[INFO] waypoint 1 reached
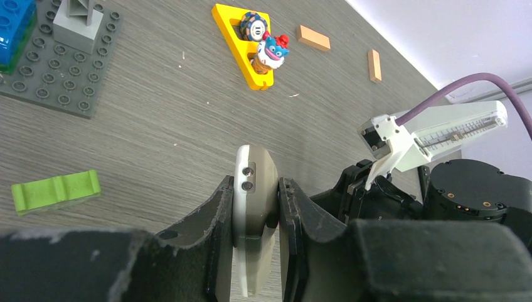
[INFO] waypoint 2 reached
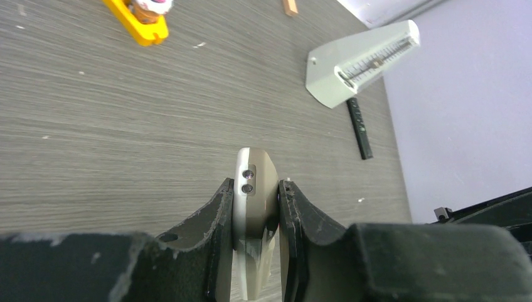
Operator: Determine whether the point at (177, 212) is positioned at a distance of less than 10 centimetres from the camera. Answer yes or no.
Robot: no
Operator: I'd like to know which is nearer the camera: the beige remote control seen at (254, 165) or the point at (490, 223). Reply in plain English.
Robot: The beige remote control seen at (254, 165) sits closer.
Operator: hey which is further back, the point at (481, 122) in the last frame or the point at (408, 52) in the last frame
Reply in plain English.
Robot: The farther one is the point at (481, 122) in the last frame.
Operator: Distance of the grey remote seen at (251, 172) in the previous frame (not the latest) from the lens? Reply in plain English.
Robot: Maybe 12.7 centimetres.
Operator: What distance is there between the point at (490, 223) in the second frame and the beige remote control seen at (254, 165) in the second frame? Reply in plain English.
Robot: approx 19.3 centimetres
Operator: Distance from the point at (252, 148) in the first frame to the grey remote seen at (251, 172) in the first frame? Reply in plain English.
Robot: About 1.5 centimetres apart.
